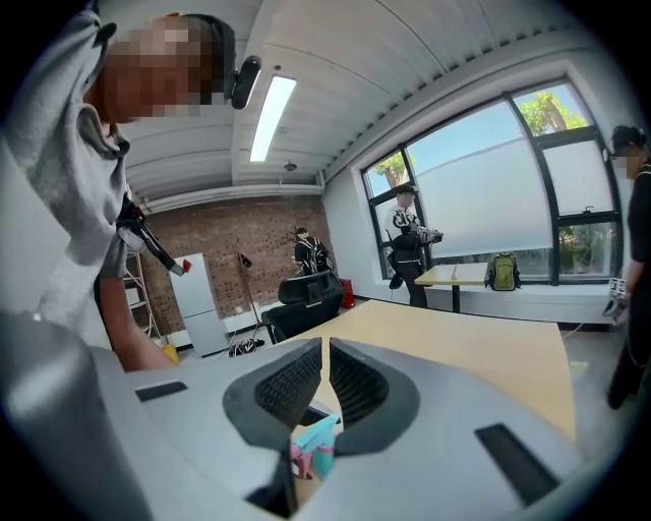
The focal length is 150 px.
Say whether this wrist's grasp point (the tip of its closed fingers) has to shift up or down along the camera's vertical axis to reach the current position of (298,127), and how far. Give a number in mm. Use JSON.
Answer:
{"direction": "up", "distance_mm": 1936}

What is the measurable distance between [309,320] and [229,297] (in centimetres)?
234.0

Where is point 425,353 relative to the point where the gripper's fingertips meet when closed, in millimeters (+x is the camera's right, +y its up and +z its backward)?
(347, -248, -319)

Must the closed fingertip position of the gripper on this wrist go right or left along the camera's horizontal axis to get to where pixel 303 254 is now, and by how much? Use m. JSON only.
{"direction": "left", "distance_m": 0.332}

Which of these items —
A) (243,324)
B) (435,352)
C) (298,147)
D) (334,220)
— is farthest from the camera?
(334,220)

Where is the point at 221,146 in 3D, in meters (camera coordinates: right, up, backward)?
(-1.434, 1.637, -1.561)

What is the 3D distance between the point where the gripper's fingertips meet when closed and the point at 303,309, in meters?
0.802

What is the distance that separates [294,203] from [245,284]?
78.45 inches

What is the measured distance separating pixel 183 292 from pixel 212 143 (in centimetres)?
208.4

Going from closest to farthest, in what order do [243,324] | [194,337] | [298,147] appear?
[194,337] < [298,147] < [243,324]

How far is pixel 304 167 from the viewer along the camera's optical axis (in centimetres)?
278.3

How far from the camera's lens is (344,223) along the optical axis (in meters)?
3.153

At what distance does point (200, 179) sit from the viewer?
205.4 cm

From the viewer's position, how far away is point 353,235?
3.027 meters

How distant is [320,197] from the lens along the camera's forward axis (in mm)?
3554

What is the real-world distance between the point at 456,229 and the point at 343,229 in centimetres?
208.9

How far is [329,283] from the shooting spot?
38.68 inches

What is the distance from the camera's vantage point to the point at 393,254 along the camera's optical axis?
162.6cm

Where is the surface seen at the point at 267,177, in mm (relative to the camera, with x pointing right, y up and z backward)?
(-1188, 1776, -2773)

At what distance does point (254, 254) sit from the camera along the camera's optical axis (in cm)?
281.5

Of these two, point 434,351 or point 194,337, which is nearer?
point 434,351

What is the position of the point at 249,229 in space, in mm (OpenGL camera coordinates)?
(-1467, 686, -2766)

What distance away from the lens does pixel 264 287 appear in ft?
9.493

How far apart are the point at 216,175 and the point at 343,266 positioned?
3129mm

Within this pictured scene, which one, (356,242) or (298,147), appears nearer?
(298,147)

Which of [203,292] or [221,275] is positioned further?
[221,275]

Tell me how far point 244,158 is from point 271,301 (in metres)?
2.625
